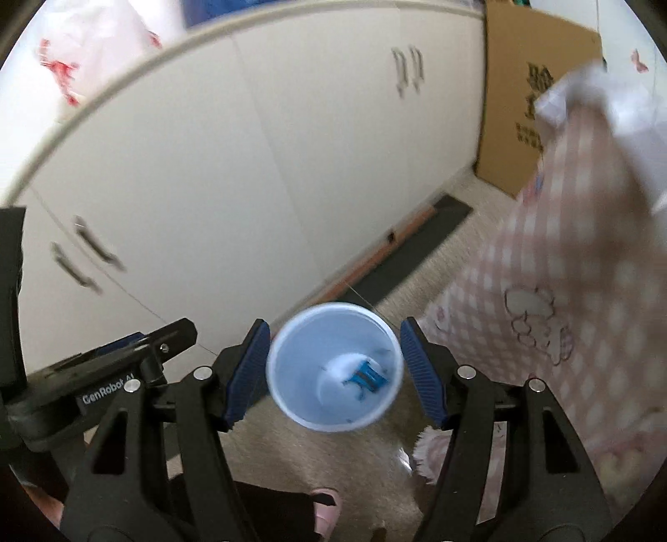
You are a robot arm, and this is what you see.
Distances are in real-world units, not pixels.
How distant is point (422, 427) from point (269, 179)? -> Roughly 0.688 m.
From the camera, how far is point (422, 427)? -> Roughly 0.529 m.
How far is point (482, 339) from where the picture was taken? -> Roughly 0.221 m.
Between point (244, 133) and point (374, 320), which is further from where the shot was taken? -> Point (374, 320).
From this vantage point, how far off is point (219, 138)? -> Roughly 0.347 m.
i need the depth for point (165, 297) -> Roughly 0.433 m.
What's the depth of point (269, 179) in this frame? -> Roughly 0.456 m.
